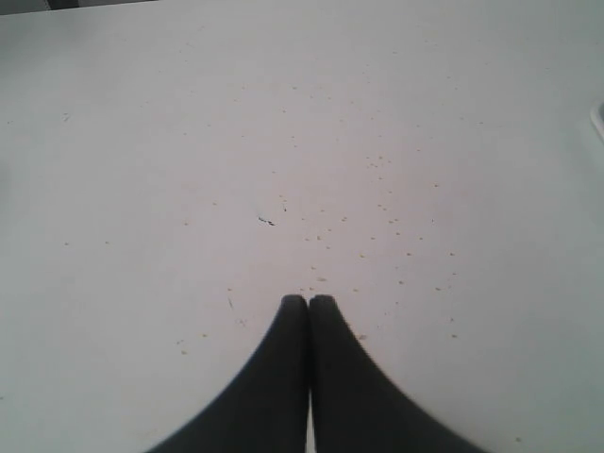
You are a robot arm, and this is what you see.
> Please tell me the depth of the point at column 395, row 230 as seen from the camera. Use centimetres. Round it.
~31 cm
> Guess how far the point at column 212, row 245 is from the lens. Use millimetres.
~315 mm
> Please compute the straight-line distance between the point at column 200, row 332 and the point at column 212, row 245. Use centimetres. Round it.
~7 cm
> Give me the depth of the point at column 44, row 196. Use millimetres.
~368 mm
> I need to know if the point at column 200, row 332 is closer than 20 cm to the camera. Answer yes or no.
no
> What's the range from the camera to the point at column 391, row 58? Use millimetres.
~489 mm
